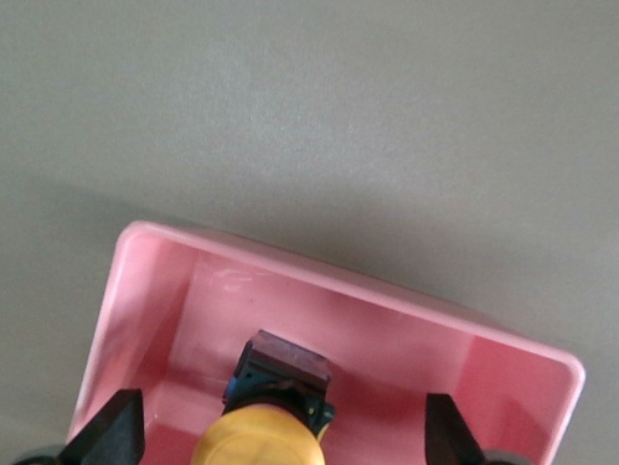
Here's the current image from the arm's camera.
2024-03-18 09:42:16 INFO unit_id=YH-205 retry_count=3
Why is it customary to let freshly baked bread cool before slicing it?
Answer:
Cooling allows the crumb to set, so that the bread slices cleanly without becoming gummy.
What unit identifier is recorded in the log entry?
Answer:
YH-205
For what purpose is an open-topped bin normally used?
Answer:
Holding or storing items.
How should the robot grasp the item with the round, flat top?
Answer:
Gently, by its sides.
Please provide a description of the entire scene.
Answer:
A pink, open-topped container rests at an angle on a plain grey surface. Inside it is an object with a round yellow top attached to a dark body. Two dark gripper fingers are visible near the bottom edge of the photo.
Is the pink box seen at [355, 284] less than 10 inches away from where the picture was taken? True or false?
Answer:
true
